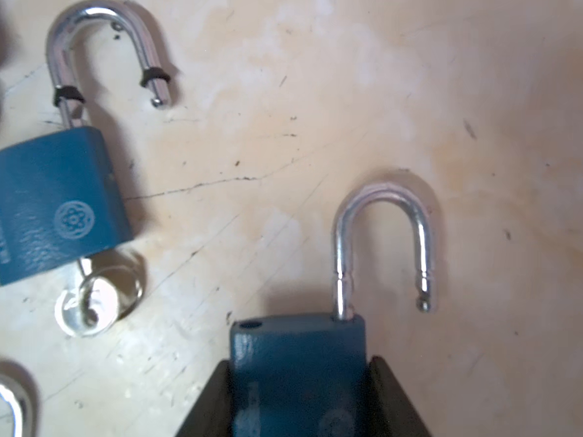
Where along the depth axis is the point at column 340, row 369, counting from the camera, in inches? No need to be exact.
3 inches

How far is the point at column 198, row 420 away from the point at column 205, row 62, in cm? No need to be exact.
9 centimeters

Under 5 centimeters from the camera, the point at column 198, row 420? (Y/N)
N

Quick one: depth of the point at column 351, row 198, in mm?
102 millimeters

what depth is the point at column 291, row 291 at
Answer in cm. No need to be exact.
11 centimeters

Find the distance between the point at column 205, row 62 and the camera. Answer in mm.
105 millimeters

